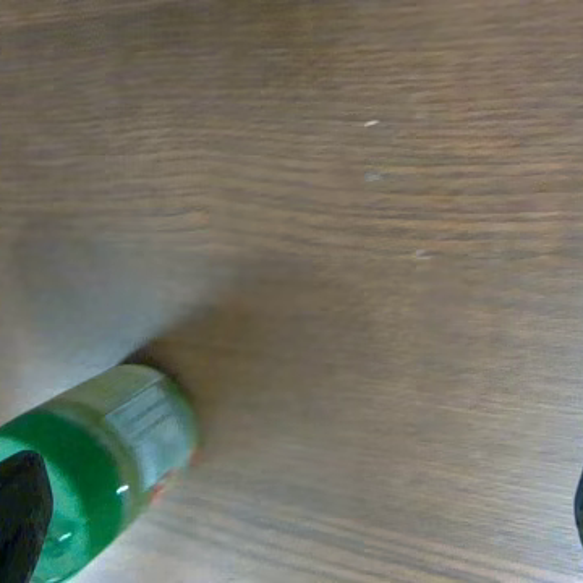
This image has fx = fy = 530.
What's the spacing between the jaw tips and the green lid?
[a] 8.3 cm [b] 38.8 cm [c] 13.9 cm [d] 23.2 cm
c

